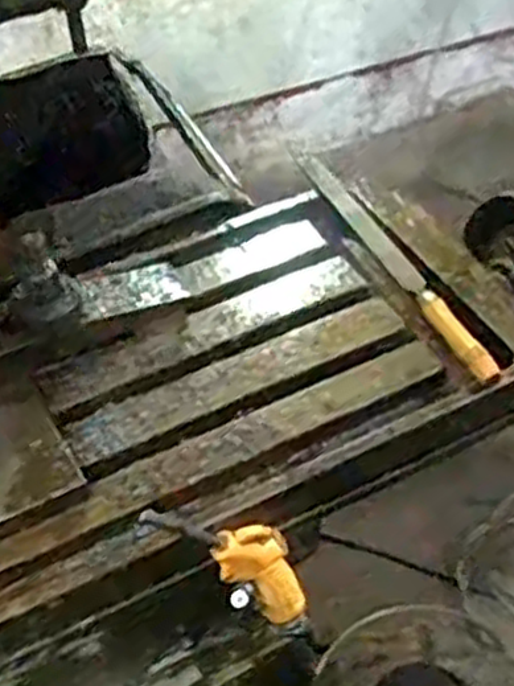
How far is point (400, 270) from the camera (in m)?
0.674
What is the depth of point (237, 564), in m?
0.584
